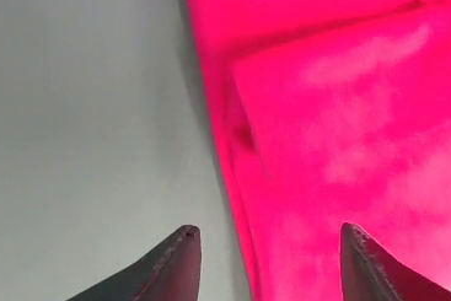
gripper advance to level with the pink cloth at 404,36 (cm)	9.7
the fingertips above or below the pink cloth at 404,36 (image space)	below
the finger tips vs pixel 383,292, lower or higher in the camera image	higher
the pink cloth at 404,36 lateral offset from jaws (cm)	right by 5.8
